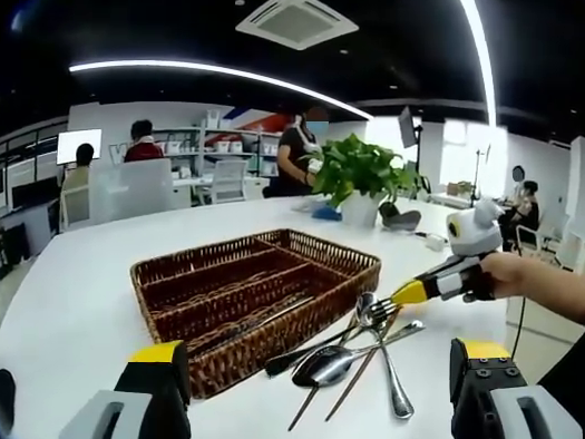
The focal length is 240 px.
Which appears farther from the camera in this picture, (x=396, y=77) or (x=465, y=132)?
(x=465, y=132)

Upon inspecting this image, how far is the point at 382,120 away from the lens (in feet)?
15.329

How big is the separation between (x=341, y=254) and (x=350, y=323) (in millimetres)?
169

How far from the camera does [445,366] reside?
0.190m

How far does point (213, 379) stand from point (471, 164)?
5.011m

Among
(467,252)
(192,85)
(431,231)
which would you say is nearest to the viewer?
(467,252)

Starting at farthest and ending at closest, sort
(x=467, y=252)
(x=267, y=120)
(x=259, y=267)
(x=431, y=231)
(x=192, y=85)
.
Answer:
(x=267, y=120)
(x=192, y=85)
(x=431, y=231)
(x=259, y=267)
(x=467, y=252)

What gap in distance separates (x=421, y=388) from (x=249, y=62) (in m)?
3.885

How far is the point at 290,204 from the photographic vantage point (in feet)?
3.879

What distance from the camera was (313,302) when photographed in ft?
0.820

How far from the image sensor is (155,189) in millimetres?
983

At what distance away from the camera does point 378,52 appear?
2438 millimetres

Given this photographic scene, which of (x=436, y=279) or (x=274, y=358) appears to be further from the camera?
(x=436, y=279)

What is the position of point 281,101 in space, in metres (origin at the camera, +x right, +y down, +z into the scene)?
(-0.263, -2.441, 4.450)

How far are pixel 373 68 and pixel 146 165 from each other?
3.420 metres

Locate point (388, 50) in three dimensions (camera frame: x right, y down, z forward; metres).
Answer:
(1.178, -2.264, 2.314)

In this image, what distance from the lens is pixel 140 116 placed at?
3.235 m

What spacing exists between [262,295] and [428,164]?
16.157 feet

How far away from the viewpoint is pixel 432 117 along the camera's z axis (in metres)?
3.948

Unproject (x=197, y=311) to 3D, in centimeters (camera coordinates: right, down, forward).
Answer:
(-11.0, 10.2, 23.8)

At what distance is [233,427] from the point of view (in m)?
0.134

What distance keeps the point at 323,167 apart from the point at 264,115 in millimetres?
4153

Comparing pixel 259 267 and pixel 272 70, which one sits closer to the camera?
pixel 259 267
